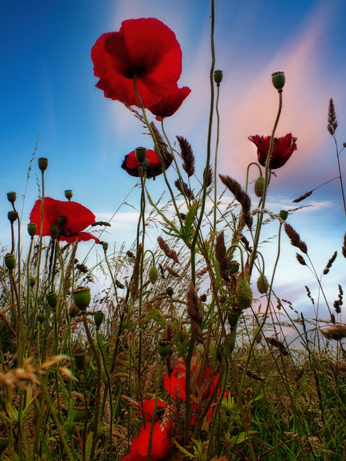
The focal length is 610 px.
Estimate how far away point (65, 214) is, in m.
0.60
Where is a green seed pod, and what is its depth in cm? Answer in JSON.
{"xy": [244, 294], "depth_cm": 45.3}
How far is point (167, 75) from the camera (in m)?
0.54
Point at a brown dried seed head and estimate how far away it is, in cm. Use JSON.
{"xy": [187, 156], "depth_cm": 46.9}
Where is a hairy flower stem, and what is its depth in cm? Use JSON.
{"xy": [265, 186], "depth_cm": 48.4}
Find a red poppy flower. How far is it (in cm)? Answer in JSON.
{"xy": [138, 60], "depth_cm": 52.9}
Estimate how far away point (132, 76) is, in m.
0.54
